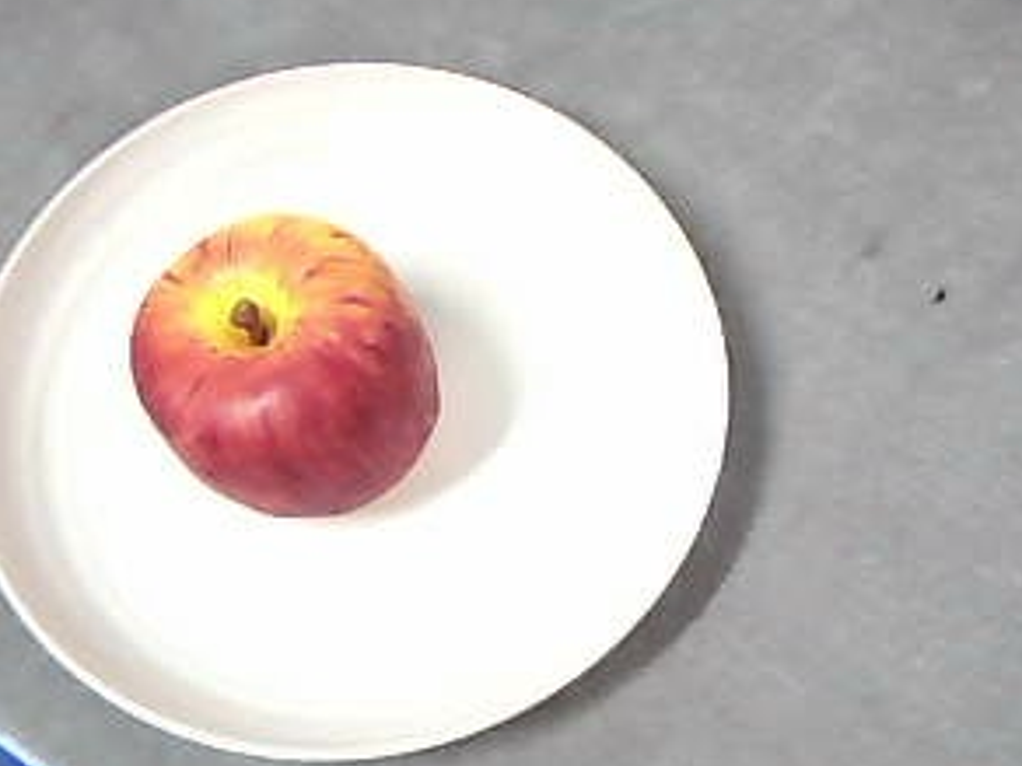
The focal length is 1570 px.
- Suppose the apple gets nudged to the right in the picture; would it end up more centred?
- yes
- Placing ten identical items end to end, which would make the shorter row: ten of the apple or the plate at x=404, y=624?
- the apple
- Which of the plate at x=404, y=624 or the apple would a compact lightbox more easily hold for photographing?
- the apple
